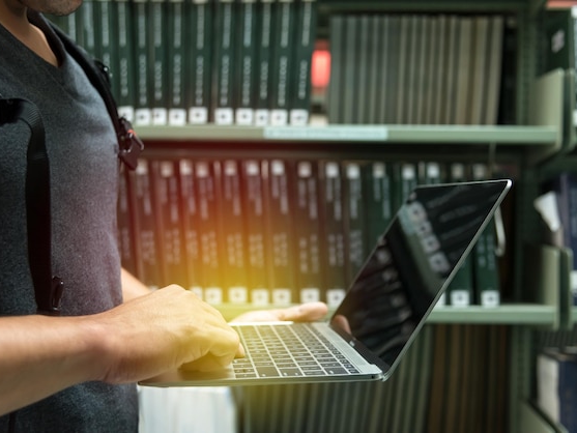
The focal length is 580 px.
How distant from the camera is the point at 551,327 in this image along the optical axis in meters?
1.41

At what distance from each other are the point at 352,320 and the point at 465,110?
0.77 metres

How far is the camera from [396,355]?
2.17ft

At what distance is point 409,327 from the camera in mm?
717

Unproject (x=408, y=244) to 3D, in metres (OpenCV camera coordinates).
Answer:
(0.19, 0.04, 0.91)

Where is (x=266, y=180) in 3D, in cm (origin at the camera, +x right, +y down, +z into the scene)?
(-5, -9, 141)

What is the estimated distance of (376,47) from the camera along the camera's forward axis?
1451 mm

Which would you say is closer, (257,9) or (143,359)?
(143,359)

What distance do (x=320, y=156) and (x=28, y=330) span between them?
1.24 meters

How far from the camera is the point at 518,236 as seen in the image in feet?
5.09

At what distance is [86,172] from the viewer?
0.73 meters

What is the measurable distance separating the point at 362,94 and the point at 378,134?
180 mm

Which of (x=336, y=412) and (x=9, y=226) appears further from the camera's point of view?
(x=336, y=412)

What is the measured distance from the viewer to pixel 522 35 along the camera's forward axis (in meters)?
1.52

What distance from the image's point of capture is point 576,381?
140cm

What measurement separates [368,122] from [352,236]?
0.29m

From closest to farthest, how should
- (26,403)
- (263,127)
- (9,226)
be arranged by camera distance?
1. (26,403)
2. (9,226)
3. (263,127)

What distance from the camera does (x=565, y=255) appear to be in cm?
134

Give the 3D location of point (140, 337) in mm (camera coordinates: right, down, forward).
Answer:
(-133, 108, 521)

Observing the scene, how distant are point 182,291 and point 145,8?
1024 millimetres

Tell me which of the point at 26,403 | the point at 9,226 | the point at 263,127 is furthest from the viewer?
the point at 263,127

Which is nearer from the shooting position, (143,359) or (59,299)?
(143,359)

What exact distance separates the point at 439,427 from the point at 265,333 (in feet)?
2.90
